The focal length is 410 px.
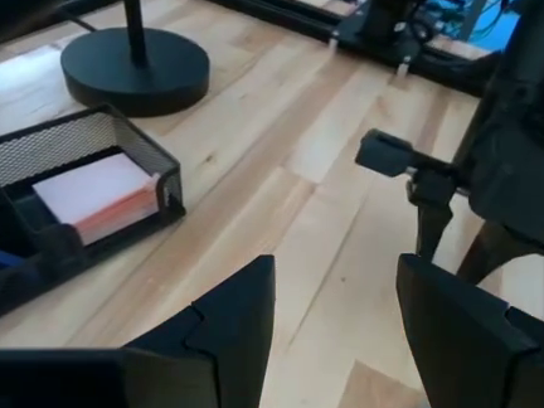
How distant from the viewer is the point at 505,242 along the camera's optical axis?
255mm

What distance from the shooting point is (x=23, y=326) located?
0.260m

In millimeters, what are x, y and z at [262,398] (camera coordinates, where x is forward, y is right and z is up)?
(245, -5, -117)

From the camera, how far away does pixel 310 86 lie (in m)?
0.509

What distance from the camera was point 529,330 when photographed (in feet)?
0.203

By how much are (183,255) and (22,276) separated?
0.331 feet

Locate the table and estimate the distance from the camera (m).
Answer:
(330, 314), 0.289 m

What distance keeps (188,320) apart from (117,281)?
0.784 ft

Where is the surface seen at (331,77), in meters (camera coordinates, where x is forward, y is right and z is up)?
(0.532, 0.080, 0.166)

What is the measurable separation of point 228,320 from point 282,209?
0.287 m

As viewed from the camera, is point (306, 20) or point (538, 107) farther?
point (306, 20)

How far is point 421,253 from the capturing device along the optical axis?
11.16 inches

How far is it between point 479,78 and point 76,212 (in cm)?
51.3

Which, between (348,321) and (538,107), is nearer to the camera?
(538,107)

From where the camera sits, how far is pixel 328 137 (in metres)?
0.439

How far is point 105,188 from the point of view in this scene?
330 mm

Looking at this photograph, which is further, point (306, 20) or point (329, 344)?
point (306, 20)

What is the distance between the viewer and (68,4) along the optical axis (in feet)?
1.794
